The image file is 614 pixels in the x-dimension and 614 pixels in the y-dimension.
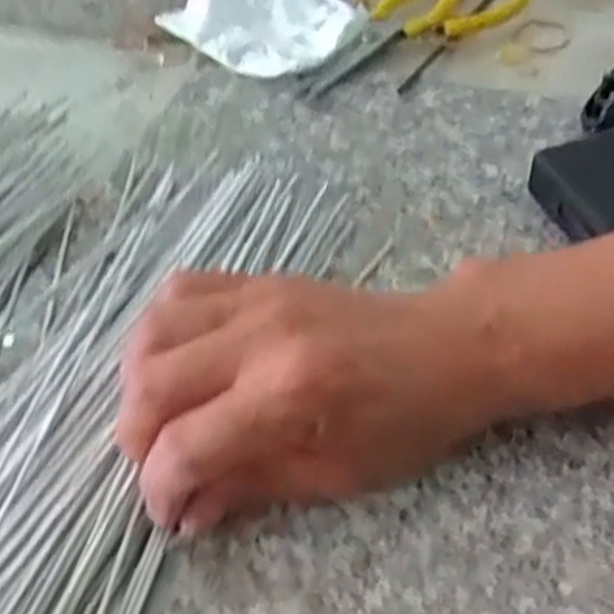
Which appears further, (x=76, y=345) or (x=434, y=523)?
(x=76, y=345)

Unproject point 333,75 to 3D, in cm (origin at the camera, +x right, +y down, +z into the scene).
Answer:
(1.5, -13.1, 52.0)

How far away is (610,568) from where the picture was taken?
0.31 meters

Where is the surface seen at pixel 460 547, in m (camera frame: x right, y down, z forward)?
(0.054, 0.085, 0.321)

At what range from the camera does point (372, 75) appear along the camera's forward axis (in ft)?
1.72

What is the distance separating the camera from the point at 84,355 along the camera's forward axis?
370mm

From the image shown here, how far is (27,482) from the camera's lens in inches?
12.99

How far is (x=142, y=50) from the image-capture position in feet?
1.92

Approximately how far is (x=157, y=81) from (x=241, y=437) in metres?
0.34

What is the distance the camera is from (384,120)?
495 millimetres

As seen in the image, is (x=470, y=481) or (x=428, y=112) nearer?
(x=470, y=481)

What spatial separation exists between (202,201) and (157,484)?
18.4cm

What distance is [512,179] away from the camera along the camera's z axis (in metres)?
0.46

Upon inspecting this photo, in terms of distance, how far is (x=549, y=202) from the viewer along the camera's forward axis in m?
0.42

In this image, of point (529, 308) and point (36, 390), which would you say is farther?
point (36, 390)

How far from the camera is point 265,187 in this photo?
438 mm

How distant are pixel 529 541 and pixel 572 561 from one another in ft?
0.05

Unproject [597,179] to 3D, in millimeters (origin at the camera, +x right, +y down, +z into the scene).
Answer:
(128, -56, 407)

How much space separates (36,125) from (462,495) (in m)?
0.30

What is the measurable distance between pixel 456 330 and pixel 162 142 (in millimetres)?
236

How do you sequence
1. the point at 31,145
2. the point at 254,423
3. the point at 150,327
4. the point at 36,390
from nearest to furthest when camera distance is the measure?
the point at 254,423 < the point at 150,327 < the point at 36,390 < the point at 31,145

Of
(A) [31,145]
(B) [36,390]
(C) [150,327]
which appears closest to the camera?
(C) [150,327]

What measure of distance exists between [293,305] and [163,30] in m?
0.32
